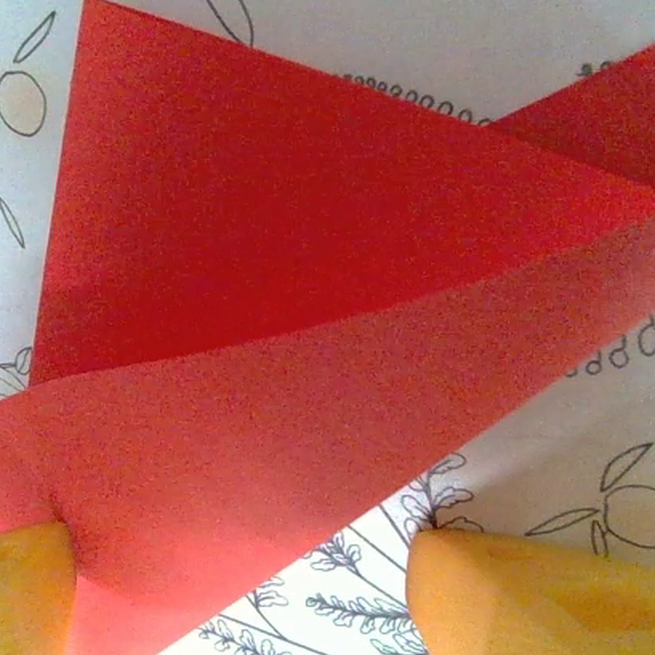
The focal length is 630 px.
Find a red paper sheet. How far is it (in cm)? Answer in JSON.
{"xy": [247, 196], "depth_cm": 7.8}
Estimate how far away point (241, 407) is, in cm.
8.2
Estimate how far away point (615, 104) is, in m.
0.062
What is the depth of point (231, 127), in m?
0.077
